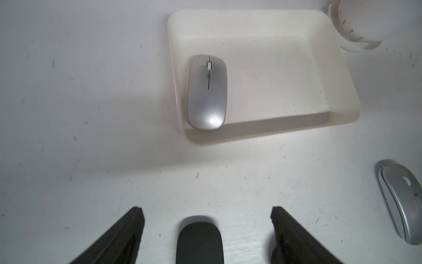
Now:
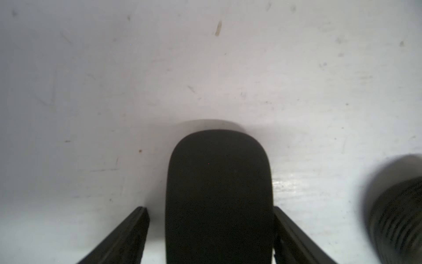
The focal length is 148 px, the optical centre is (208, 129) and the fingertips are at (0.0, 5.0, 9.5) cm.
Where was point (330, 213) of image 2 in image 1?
[254, 261]
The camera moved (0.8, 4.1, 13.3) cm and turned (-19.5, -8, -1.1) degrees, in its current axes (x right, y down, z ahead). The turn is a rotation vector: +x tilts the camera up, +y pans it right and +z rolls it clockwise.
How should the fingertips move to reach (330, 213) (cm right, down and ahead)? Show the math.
In image 1: (254, 261)
Lens distortion: small
Corrected for the turn = (254, 261) rotated by (19.5, 8, 1.1) degrees = (264, 194)
Disparity in x = 264 - 330 = -66 px
Pixels from centre = 264 - 208 = 56 px
Depth = (focal length × move right - pixels from centre × move ahead) / disparity = (148 × 0.8 - 56 × 13.3) / (-66) = (118.4 - 744.8) / (-66) = -626.4 / (-66) = 9.5 cm
Right of the camera ≈ 7.9 cm
Down from the camera ≈ 5.1 cm
Offset = (right, down, depth) - fingertips = (7.9, 5.1, 9.5) - (0.0, 5.0, 9.5) = (7.9, 0.1, 0.0) cm
Between the fingers? no
